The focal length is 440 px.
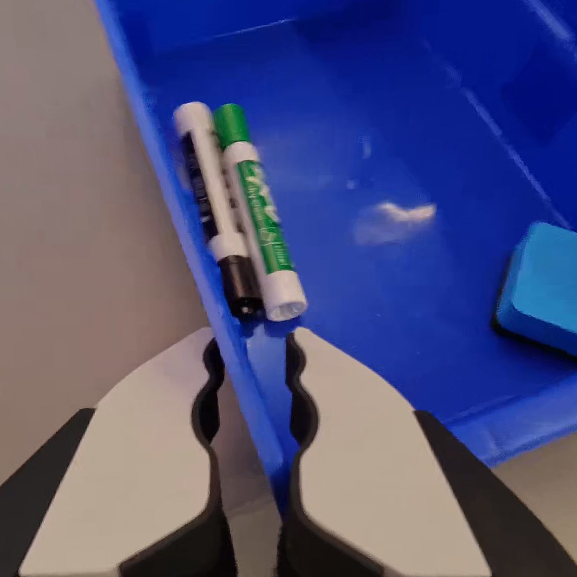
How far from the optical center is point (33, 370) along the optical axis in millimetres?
181

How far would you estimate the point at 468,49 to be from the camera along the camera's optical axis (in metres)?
0.279

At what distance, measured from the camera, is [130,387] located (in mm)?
94

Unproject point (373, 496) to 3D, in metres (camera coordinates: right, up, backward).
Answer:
(0.014, -0.036, -0.070)

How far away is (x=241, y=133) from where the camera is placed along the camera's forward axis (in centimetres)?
23.0

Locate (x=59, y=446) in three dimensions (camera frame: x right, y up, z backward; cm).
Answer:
(-4.4, -3.1, -7.6)

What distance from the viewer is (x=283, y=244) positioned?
8.00 inches

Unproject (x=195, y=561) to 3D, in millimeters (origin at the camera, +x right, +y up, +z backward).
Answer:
(-15, -45, -63)

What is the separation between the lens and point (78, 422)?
8.2cm

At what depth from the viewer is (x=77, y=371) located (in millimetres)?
183

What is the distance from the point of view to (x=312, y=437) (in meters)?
0.082

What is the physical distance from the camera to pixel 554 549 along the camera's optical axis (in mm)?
63
